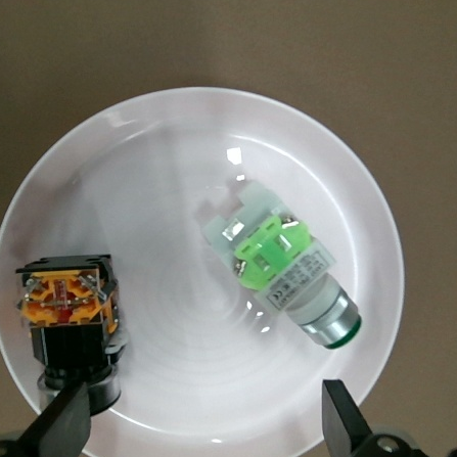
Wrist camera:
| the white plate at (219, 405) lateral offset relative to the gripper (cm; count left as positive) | -0.5 |
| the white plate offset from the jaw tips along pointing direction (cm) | 3.8 |
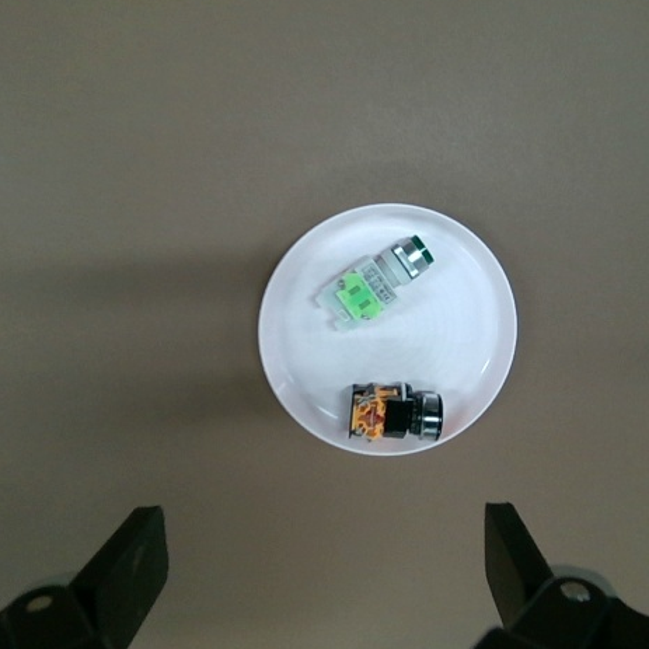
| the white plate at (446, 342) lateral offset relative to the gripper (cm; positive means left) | -7.7 |
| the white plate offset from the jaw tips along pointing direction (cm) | 24.4 |
